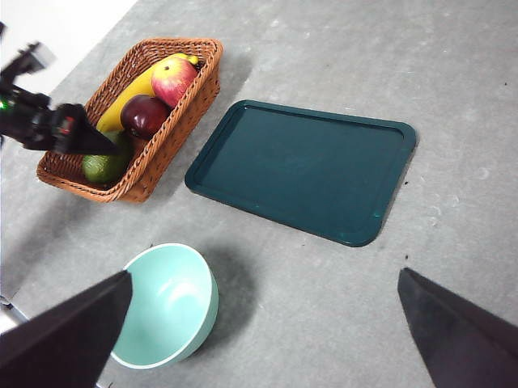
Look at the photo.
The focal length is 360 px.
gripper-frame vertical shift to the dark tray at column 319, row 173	down: 6.3 cm
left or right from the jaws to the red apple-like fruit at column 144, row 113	left
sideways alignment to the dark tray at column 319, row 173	right: 6.4 cm
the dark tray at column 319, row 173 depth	43.4 cm
